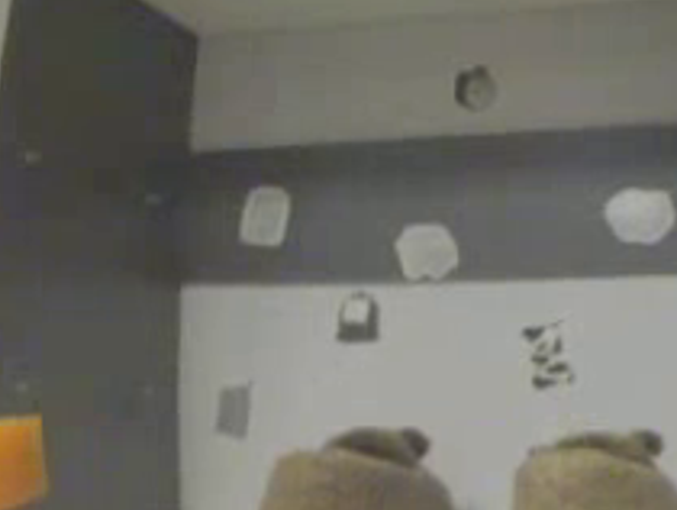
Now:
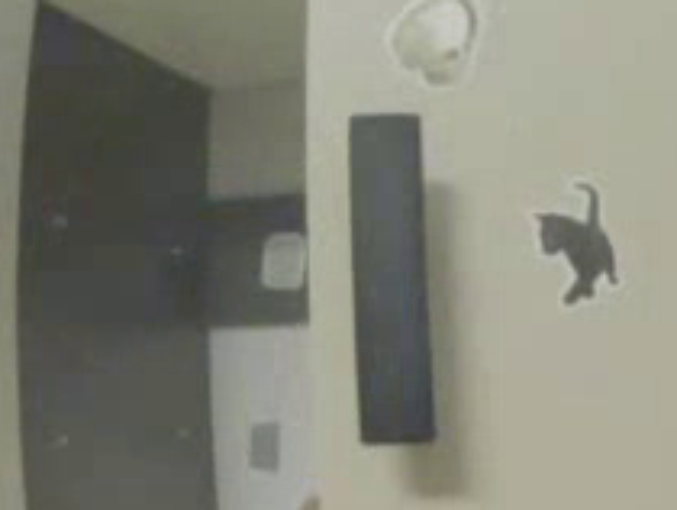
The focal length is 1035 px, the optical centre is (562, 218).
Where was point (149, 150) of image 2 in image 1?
[131, 92]
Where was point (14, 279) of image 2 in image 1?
out of view
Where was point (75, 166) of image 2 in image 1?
[54, 100]
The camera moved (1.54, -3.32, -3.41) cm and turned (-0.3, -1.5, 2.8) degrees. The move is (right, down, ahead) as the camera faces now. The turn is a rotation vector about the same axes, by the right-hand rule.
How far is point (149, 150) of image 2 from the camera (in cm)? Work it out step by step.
In image 1: (131, 92)
Lens distortion: too large to triangulate
Depth ≈ 74.3 cm
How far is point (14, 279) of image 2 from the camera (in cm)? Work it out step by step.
In image 1: out of view, so can't triangulate
Depth ≈ 55.8 cm
